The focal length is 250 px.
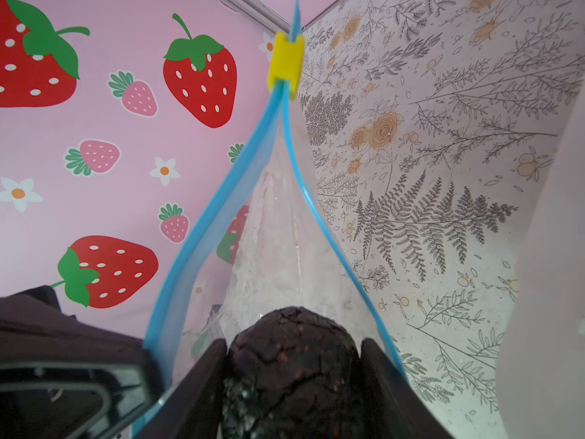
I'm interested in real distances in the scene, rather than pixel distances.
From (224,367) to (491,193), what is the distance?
0.735 ft

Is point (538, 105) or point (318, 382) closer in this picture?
point (318, 382)

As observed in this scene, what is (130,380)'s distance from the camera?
7.7cm

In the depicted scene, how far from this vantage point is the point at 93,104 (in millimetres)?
505

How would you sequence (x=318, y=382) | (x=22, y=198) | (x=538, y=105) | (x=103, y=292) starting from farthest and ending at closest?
1. (x=103, y=292)
2. (x=22, y=198)
3. (x=538, y=105)
4. (x=318, y=382)

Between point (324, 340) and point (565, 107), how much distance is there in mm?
228

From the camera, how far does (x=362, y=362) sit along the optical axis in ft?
0.289

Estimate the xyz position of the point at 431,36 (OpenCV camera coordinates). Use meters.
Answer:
(0.157, -0.193, 0.271)

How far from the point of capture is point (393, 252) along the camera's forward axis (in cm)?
26.1

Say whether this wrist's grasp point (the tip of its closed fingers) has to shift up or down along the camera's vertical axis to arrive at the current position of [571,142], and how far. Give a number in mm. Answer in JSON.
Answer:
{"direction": "up", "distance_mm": 75}

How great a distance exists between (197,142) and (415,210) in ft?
1.769

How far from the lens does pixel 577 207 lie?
8.5 cm

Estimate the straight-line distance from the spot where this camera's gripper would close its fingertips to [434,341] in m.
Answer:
0.175

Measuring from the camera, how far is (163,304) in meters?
0.079

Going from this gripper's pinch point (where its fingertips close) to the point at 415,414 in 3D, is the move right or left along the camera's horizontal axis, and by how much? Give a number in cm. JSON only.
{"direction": "right", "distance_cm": 3.1}

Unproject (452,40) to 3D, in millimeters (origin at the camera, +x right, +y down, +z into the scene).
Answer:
(165, -174, 249)

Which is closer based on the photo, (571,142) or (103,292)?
(571,142)

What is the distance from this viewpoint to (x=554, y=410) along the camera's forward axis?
0.272 feet

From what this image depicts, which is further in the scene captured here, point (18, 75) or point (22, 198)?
point (22, 198)

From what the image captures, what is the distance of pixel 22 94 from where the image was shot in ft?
1.500

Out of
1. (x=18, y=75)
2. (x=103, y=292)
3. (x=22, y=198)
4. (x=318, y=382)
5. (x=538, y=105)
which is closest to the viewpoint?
(x=318, y=382)

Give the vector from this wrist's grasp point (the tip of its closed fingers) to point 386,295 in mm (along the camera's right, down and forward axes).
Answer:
(99, 26, 163)

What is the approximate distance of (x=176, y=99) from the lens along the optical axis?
1.868ft

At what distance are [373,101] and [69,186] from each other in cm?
61.2

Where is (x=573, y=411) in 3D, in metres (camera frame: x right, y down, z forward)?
(0.095, 0.061, 0.084)

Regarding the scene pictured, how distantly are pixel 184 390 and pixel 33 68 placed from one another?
67.0cm

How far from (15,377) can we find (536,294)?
17.1 centimetres
